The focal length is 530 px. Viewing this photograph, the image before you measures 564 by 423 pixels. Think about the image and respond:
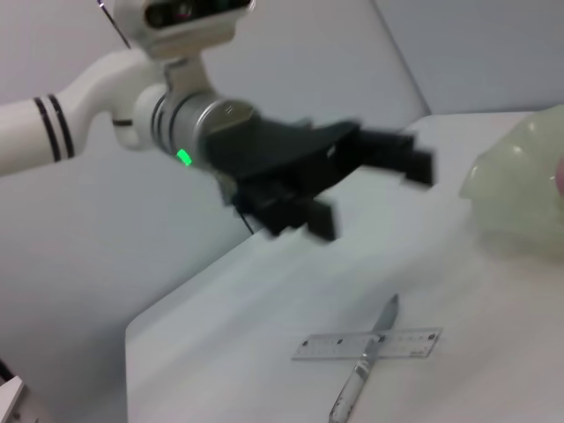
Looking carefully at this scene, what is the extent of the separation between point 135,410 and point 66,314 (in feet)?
0.960

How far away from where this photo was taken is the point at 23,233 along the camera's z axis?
763 millimetres

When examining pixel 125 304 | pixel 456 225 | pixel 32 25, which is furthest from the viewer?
pixel 125 304

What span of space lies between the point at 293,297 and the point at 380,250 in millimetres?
109

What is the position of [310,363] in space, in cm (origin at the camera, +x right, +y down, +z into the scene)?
(2.0, 13.1, 46.5)

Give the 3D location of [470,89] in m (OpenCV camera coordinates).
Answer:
(0.260, -0.176, 0.767)

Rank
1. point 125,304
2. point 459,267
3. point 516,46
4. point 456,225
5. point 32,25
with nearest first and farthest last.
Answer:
point 459,267 → point 456,225 → point 516,46 → point 32,25 → point 125,304

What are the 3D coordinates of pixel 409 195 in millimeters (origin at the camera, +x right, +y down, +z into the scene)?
(150, -22, 658)

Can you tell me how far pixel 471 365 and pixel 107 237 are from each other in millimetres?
592

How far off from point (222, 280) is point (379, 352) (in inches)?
14.57

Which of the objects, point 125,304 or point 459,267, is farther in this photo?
point 125,304

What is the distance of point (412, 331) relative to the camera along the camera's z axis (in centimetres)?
42.5

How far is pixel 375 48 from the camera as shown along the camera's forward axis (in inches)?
33.92

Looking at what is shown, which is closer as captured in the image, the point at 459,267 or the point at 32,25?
the point at 459,267

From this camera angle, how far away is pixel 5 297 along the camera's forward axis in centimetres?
76.5

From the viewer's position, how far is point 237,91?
0.830 meters

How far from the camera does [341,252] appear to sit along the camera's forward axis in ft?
2.041

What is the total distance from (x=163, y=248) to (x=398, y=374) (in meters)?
0.521

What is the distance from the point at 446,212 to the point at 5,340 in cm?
63.6

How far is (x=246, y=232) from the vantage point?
87.8 centimetres

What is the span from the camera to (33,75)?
2.431ft

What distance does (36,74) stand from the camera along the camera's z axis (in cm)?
74.2

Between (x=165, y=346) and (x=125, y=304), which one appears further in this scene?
(x=125, y=304)
